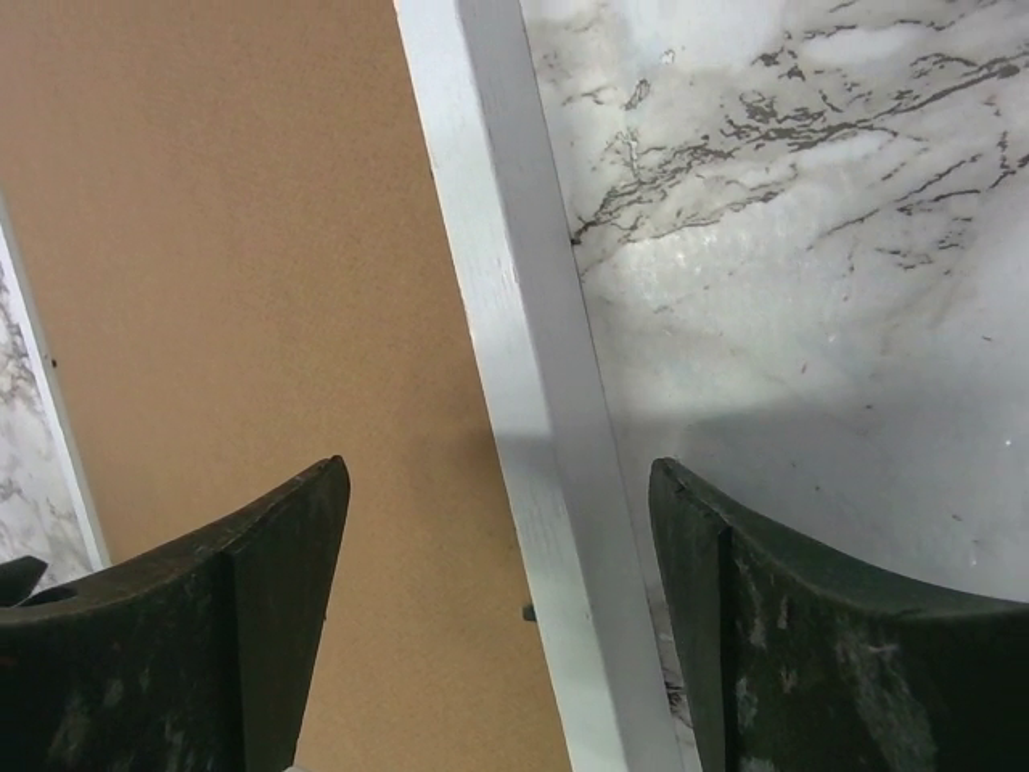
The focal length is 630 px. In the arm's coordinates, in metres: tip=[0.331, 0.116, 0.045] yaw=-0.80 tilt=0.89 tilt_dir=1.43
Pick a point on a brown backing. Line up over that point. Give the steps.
Brown backing: at (216, 180)
Going straight down, the gripper lands at: (502, 469)
Error right in the picture: about -0.123 m
Error up in the picture: about 0.077 m
Picture right, in the arm's axes = (cos(yaw), sin(yaw)) = (cos(-0.80), sin(-0.80)) = (0.697, -0.717)
Picture up, in the arm's axes = (-sin(yaw), cos(yaw)) = (0.717, 0.697)
Move = error right * picture right + error up * picture up = -0.123 * (0.697, -0.717) + 0.077 * (0.717, 0.697) = (-0.031, 0.142) m
Target = tip + move = (0.331, 0.116) + (-0.031, 0.142) = (0.300, 0.258) m
Length of the move = sqrt((-0.031)^2 + 0.142^2) = 0.145 m
Lined up before moving (within 0.02 m)? 0.145 >= 0.02, so no
